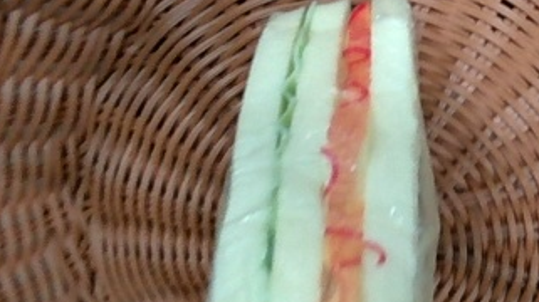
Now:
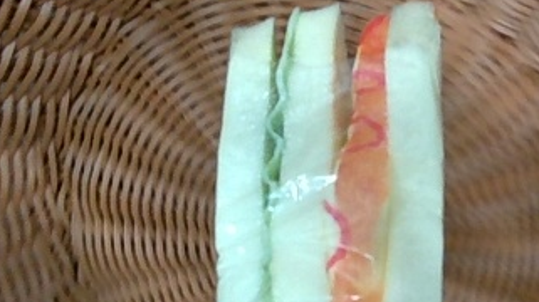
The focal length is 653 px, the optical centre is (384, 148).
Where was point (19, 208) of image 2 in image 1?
[32, 208]
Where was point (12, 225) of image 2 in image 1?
[23, 227]
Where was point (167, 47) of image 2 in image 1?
[210, 27]
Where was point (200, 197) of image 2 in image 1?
hidden
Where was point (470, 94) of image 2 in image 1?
out of view
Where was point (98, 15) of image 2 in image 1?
out of view
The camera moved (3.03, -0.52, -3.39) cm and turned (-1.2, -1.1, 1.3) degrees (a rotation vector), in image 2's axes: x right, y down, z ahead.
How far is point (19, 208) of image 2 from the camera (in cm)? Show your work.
Same point in image 1: (32, 208)
Lens distortion: small
Without the rotation = (32, 208) rotated by (1.2, 1.1, -1.3) degrees = (50, 201)
Parallax in x = 50 - 19 = 31 px
Pixels from centre = 50 - 384 = -334 px
Depth = (focal length * move right - pixels from centre * move ahead) / parallax = (653 * 3.03 - (-334) * (-3.39)) / 31 = (1978.59 - 1132.26) / 31 = 846.33 / 31 = 27.3 cm
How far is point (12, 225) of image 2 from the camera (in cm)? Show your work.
Same point in image 1: (23, 227)
Lens distortion: small
Without the rotation = (23, 227) rotated by (1.2, 1.1, -1.3) degrees = (42, 220)
Parallax in x = 42 - 12 = 30 px
Pixels from centre = 42 - 384 = -342 px
Depth = (focal length * move right - pixels from centre * move ahead) / parallax = (653 * 3.03 - (-342) * (-3.39)) / 30 = (1978.59 - 1159.38) / 30 = 819.21 / 30 = 27.3 cm
